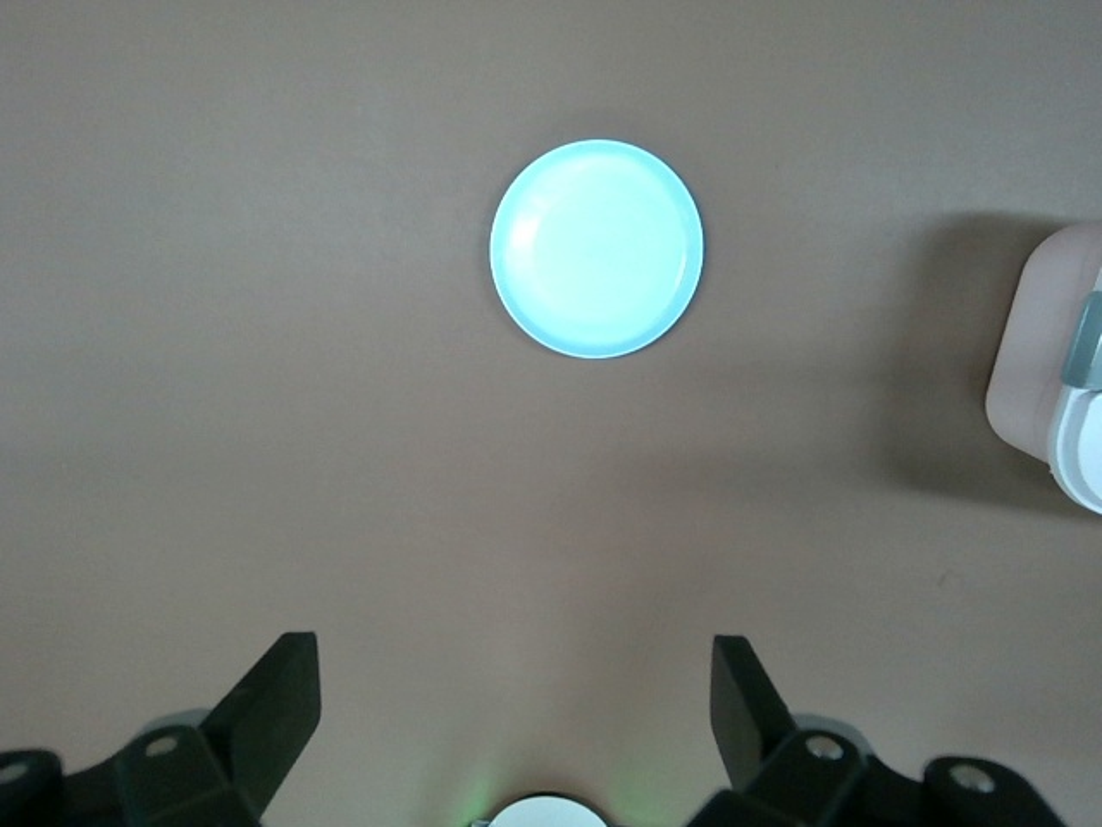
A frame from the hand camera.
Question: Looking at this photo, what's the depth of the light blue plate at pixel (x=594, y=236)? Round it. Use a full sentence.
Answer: In camera coordinates, the light blue plate at pixel (x=594, y=236) has a depth of 59 centimeters.

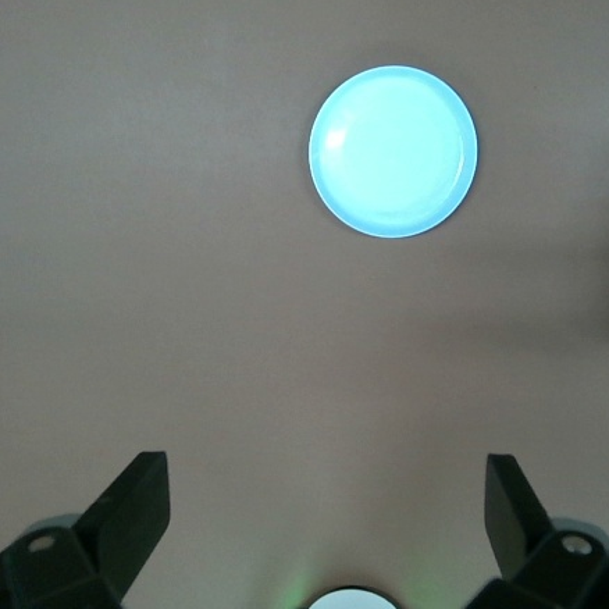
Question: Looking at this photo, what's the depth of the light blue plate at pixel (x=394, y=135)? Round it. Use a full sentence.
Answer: In camera coordinates, the light blue plate at pixel (x=394, y=135) has a depth of 60 centimeters.

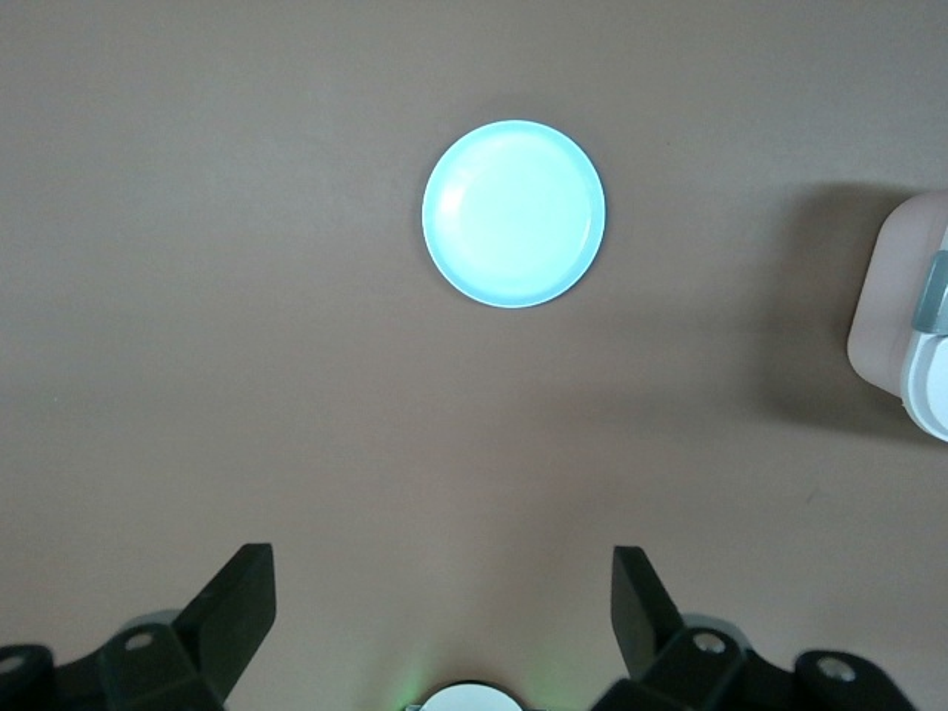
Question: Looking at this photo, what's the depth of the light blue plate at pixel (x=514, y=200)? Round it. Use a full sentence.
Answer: In camera coordinates, the light blue plate at pixel (x=514, y=200) has a depth of 59 centimeters.

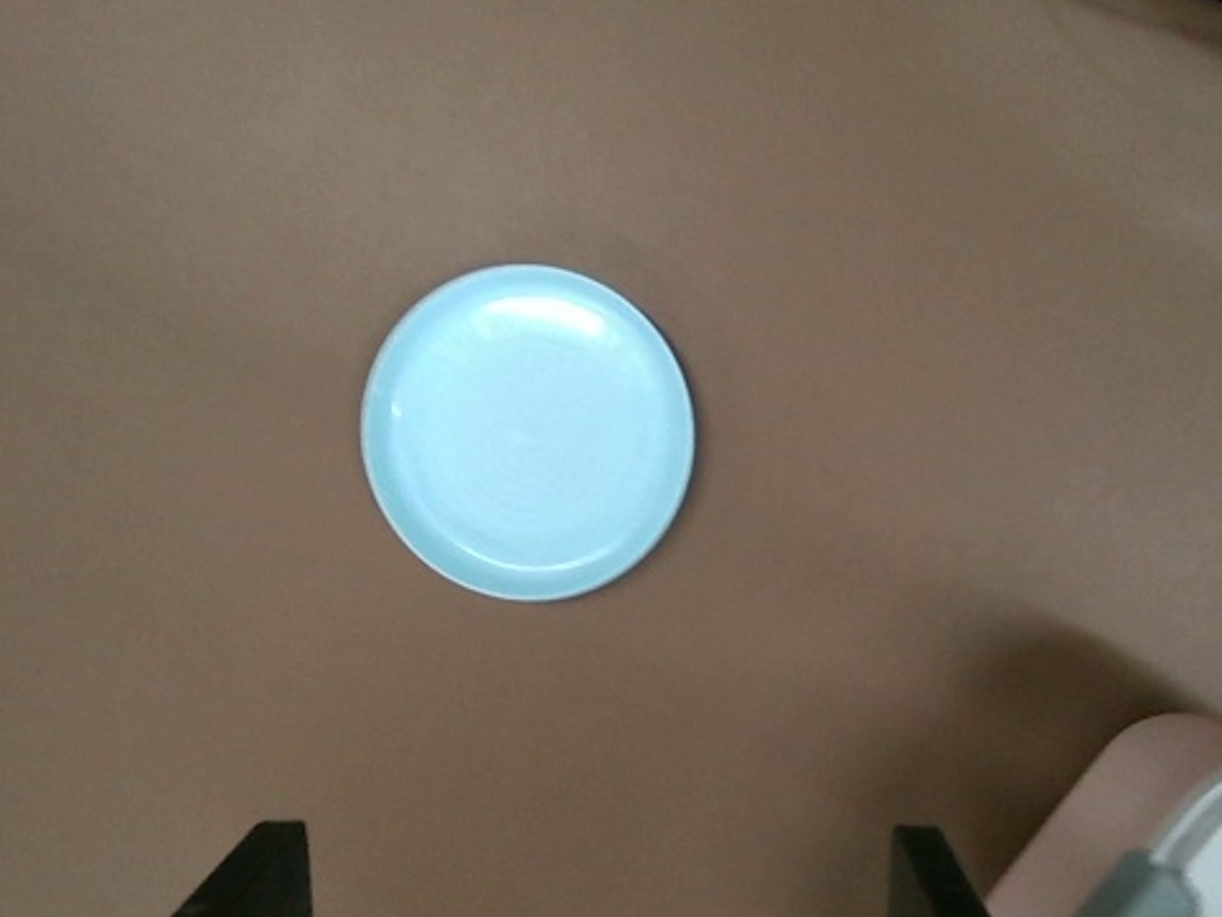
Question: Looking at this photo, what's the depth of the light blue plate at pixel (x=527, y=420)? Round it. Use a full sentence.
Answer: In camera coordinates, the light blue plate at pixel (x=527, y=420) has a depth of 56 centimeters.

